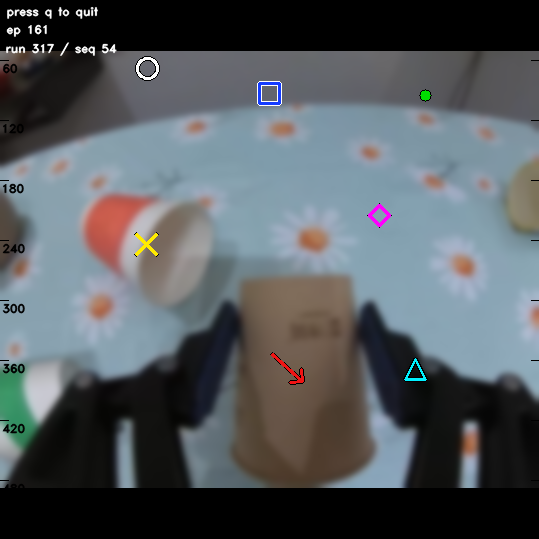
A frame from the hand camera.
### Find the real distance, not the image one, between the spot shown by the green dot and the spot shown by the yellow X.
104.5 cm

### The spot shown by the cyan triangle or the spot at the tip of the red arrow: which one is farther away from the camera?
the spot at the tip of the red arrow

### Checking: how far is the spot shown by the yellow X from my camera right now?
15.5 cm

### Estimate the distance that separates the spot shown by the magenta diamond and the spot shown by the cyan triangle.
18.9 cm

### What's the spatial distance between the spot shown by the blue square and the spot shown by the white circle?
39.9 cm

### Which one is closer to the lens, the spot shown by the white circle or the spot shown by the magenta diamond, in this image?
the spot shown by the magenta diamond

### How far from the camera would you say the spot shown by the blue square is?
78.7 cm

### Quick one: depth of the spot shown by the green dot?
77.3 cm

